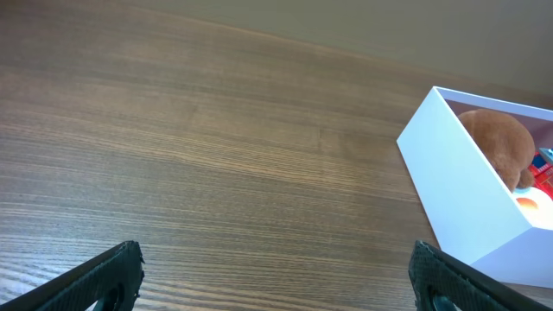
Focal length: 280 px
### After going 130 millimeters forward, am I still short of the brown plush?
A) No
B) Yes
B

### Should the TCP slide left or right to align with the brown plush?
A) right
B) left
A

